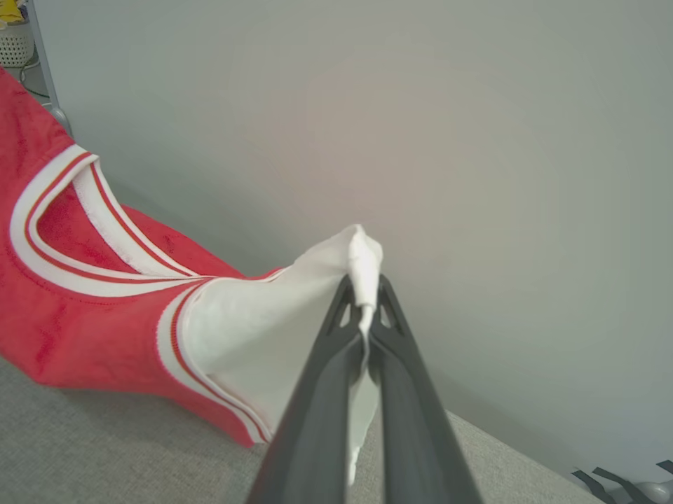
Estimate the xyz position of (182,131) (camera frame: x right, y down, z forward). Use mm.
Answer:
(-228, -179, 518)

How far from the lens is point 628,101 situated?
0.245m

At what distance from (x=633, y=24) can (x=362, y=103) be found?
22.5 cm

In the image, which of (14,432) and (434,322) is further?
(434,322)

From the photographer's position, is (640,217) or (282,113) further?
(282,113)

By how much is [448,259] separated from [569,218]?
0.132 metres

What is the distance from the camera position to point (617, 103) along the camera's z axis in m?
0.249

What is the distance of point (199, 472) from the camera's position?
8.68 inches

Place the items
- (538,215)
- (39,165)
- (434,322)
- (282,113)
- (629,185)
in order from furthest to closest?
1. (434,322)
2. (282,113)
3. (538,215)
4. (629,185)
5. (39,165)

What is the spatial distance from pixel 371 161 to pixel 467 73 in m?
0.130

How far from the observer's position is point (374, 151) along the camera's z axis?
0.377 meters

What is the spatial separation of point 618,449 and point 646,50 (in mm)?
480

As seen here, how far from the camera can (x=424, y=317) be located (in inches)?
18.43

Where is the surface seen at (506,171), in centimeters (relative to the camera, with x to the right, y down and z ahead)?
(16.1, -7.7, 31.7)

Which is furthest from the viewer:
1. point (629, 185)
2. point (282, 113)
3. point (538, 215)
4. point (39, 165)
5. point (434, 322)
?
point (434, 322)

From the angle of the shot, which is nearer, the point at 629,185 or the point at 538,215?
the point at 629,185

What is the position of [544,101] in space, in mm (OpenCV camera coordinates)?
(172, -125, 273)

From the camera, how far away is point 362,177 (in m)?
0.401

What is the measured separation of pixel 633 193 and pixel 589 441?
14.26 inches

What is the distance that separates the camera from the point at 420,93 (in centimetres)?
31.9

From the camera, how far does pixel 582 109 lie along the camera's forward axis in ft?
0.860

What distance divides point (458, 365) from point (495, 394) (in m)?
0.068

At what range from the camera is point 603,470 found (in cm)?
45.8
